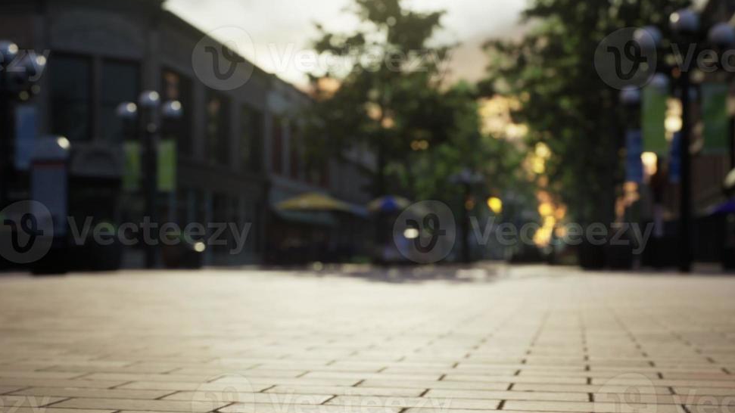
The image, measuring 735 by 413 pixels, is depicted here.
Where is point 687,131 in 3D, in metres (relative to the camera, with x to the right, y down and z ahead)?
(7.55, -1.75, 22.35)

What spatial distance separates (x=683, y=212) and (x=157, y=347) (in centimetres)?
1734

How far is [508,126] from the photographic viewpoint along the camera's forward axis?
3816 centimetres

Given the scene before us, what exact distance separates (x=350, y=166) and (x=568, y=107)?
34152 millimetres

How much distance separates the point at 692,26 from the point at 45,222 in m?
14.8

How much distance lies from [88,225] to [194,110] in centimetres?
809

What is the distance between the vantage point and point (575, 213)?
71.4 m

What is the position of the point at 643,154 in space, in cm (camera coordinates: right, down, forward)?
(785, -147, 2698)

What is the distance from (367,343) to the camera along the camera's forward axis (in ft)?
21.6

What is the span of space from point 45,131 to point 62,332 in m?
28.2

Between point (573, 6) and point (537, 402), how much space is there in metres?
30.3

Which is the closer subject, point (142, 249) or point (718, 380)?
point (718, 380)

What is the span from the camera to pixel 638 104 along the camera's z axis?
95.6 ft

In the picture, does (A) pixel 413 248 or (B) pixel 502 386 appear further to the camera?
(A) pixel 413 248

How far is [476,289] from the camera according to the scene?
15.6 m

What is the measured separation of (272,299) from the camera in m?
12.0

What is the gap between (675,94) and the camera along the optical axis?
3818 cm

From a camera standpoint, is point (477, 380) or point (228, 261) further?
point (228, 261)

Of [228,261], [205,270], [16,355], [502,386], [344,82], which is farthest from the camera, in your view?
[228,261]

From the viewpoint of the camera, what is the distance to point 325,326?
26.4ft

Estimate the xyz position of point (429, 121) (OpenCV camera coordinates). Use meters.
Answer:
(2.31, -3.15, 35.38)

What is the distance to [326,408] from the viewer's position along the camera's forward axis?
3.84 metres

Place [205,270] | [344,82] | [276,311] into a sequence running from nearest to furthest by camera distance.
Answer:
[276,311], [205,270], [344,82]
